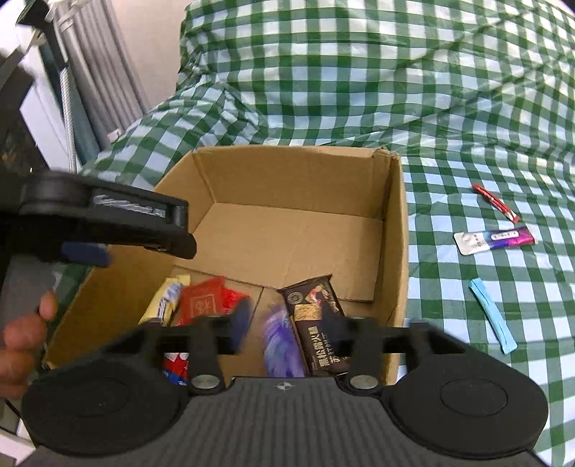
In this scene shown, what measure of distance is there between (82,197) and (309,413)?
10.8 centimetres

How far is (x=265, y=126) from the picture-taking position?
1.806 ft

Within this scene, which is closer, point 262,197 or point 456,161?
point 262,197

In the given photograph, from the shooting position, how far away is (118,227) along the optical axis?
0.321 feet

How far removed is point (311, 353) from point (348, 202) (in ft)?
0.685

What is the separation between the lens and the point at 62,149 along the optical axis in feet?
2.312

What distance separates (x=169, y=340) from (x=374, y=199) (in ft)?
0.972

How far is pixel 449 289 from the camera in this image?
0.279 metres

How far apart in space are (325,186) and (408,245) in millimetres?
169

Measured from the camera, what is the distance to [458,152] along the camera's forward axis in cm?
43.6

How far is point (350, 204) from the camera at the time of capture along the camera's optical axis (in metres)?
0.339

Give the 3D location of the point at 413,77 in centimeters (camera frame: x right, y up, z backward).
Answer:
(24.8, 31.6, -40.7)

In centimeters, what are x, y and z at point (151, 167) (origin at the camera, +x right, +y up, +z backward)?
(-19.3, 10.5, -34.4)

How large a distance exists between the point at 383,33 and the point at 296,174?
366 millimetres

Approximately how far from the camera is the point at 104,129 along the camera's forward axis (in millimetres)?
626

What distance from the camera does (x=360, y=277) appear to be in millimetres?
285

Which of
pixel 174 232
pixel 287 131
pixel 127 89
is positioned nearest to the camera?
pixel 174 232

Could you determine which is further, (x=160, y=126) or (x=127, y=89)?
(x=127, y=89)

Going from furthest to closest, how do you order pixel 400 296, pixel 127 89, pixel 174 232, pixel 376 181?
pixel 127 89, pixel 376 181, pixel 400 296, pixel 174 232

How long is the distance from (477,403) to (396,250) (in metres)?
0.179

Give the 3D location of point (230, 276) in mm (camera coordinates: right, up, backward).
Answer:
(-65, -43, -317)

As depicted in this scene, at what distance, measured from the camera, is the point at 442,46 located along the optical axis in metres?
0.352

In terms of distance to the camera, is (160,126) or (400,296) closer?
(400,296)
